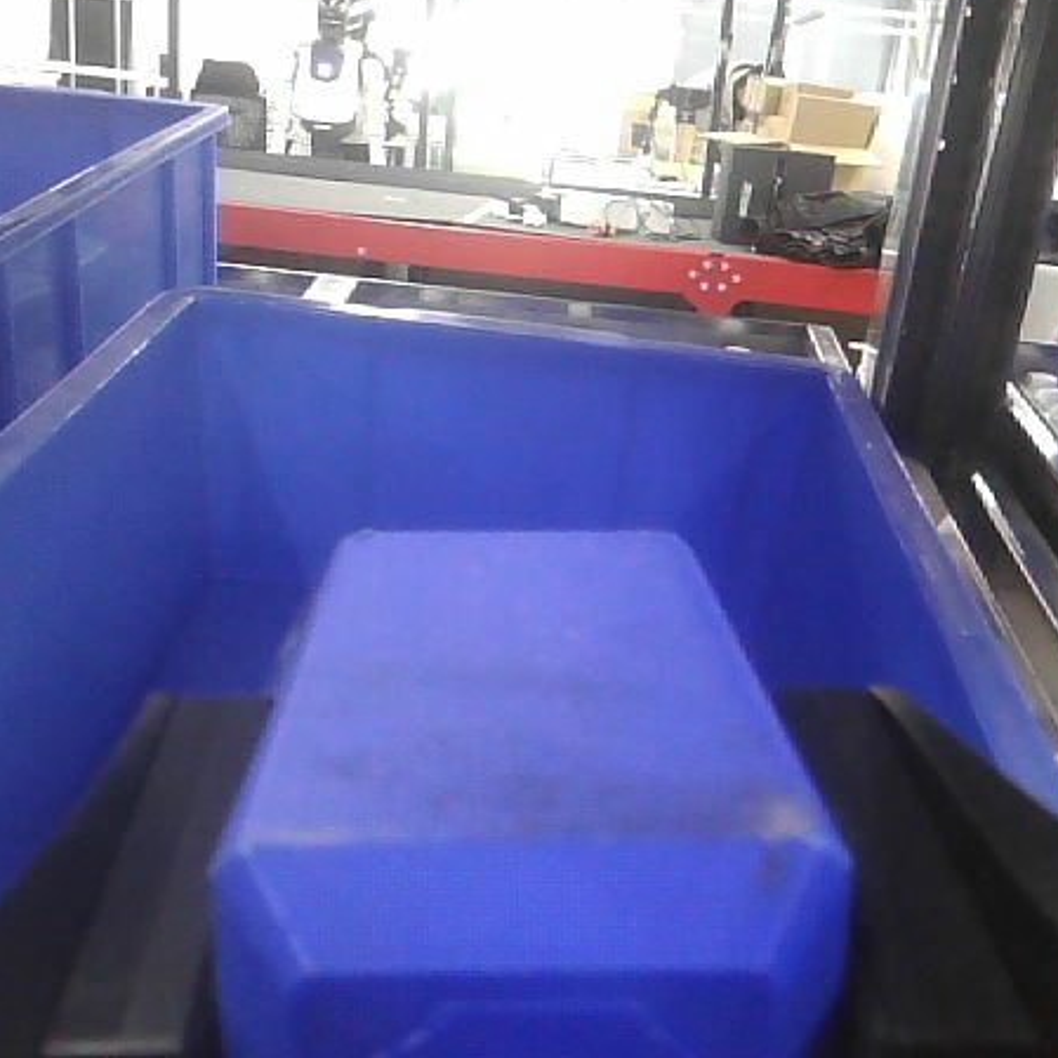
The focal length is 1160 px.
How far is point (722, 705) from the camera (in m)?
0.09
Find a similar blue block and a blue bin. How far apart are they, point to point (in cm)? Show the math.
Similar blue block: at (531, 821), depth ≈ 7.4 cm
Blue bin: at (64, 203), depth ≈ 73.7 cm
Offset in the image plane ≈ 33.6 cm
Depth offset = 73.7 − 7.4 = 66.3 cm
Distance = √(offset in the image plane² + depth offset²) = √(33.6² + 66.3²) = 74.3 cm
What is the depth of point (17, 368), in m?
0.70
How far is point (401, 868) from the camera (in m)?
0.07
